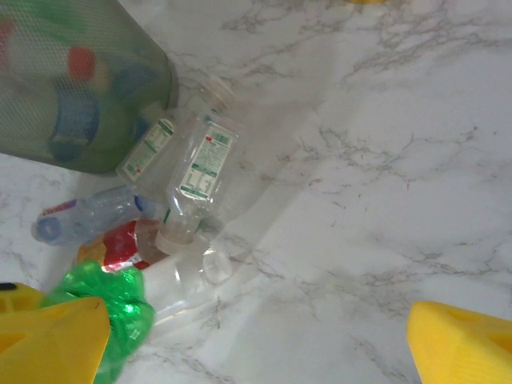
the red label seen at <120, 243> left-right offset from the fingertips = left: 15.1 cm
hand lateral shift for the blue label seen at <80, 220> = left: 22.2 cm
claw tip to the bin seen at <80, 88> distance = 30.2 cm
forward gripper travel left to the red label seen at <120, 243> = 21.9 cm
the blue label seen at <80, 220> distance along gripper axis = 26.9 cm
